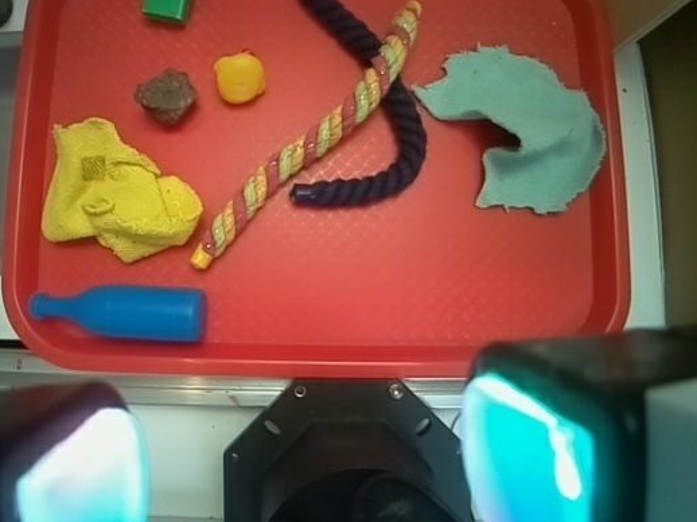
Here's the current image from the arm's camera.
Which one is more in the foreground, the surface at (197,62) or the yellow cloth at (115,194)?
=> yellow cloth at (115,194)
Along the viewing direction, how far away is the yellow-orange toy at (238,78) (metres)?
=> 0.268
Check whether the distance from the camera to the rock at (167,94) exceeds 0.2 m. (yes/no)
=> Yes.
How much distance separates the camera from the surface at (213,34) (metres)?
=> 0.288
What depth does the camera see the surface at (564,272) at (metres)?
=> 0.302
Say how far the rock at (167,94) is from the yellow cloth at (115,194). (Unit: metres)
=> 0.071
